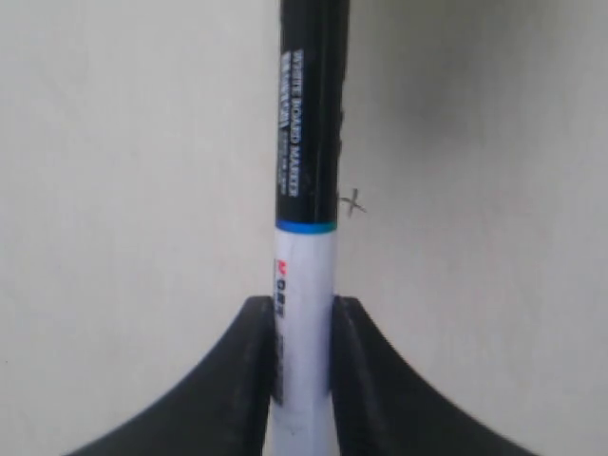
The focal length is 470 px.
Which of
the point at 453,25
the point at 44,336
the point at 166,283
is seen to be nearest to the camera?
the point at 453,25

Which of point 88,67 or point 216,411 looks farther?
point 88,67

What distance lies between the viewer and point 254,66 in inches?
5.95

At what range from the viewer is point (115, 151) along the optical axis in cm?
18.2

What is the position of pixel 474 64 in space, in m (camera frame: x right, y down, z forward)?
(0.047, -0.039, 0.129)

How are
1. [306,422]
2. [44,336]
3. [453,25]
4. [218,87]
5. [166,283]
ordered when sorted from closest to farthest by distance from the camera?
[306,422], [453,25], [218,87], [166,283], [44,336]

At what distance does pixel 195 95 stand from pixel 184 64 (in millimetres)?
11

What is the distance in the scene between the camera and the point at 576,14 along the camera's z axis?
118mm

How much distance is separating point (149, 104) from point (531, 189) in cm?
12.9

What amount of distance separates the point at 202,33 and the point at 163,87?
0.025 m

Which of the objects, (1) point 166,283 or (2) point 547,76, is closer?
(2) point 547,76

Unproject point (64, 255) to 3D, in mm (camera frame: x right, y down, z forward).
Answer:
(-105, 21, 208)

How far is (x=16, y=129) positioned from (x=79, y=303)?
8.0cm

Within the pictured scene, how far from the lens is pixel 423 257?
0.151 m

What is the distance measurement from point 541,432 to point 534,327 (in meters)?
0.038

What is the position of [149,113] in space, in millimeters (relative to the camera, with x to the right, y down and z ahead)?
(-55, -34, 171)

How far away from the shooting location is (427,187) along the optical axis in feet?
0.471

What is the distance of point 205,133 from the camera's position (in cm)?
16.5

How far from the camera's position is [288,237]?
9.9cm

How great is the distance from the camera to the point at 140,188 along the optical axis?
18.2 centimetres

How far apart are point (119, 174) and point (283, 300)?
11.2cm

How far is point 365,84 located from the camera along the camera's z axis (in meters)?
0.141

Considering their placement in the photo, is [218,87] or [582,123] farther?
[218,87]
